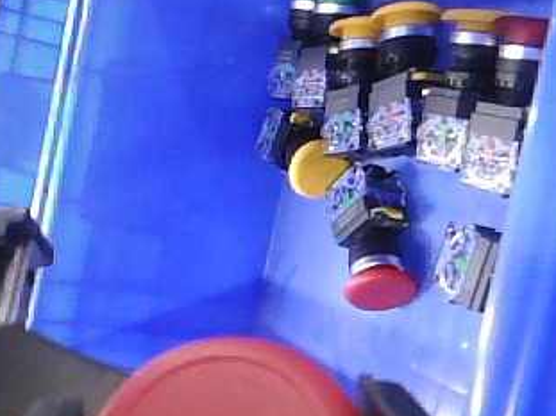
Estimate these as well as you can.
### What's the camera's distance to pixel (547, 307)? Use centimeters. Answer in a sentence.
The camera sees pixel (547, 307) at a depth of 18.7 centimetres.

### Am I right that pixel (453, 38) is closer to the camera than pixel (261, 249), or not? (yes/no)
Yes.

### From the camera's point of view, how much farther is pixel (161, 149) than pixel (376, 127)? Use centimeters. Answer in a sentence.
From the camera, pixel (161, 149) is more distant than pixel (376, 127) by 11.8 centimetres.

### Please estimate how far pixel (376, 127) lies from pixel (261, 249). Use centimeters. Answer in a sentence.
A string stretched from pixel (376, 127) to pixel (261, 249) would measure 17.4 centimetres.

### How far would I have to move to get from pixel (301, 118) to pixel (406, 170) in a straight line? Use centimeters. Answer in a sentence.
The distance separating pixel (301, 118) and pixel (406, 170) is roughly 9.4 centimetres.

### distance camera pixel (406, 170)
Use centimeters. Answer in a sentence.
Pixel (406, 170) lies at roughly 47.7 centimetres from the camera.

